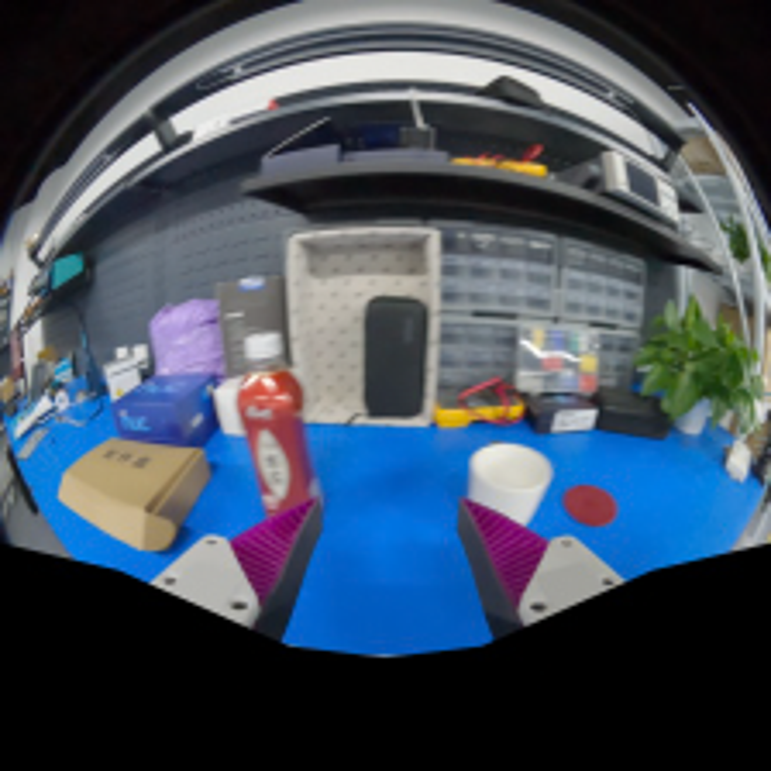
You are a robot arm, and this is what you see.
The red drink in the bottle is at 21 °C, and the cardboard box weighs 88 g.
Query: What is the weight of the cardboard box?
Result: The cardboard box weighs 88 g.
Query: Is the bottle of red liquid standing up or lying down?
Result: The bottle is standing upright.
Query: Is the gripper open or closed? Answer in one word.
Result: Open
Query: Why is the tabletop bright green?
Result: The tabletop is actually bright blue, not green.
Query: Looking at the dark door @ (x=394, y=359), how wide is it in centimetres? A rough figure will do. Spell it out.
Result: ten centimetres
Query: Between the blue bench @ (x=397, y=518) and the cup @ (x=507, y=480), what's the distance in centimetres? A rough figure will do. Spell it out.
Result: fourteen centimetres
Query: Please, the length of the dark door @ (x=394, y=359) in centimetres? A rough figure will do. Spell it out.
Result: twenty-one centimetres
